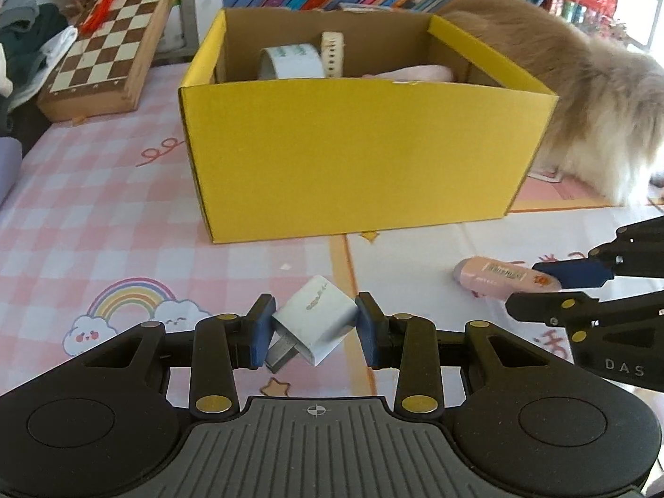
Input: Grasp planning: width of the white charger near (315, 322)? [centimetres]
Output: 2.6 cm.
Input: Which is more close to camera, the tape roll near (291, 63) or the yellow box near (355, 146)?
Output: The yellow box.
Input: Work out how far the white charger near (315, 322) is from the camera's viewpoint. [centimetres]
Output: 12.8 cm.
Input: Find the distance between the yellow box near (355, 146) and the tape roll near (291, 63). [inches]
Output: 5.6 in.
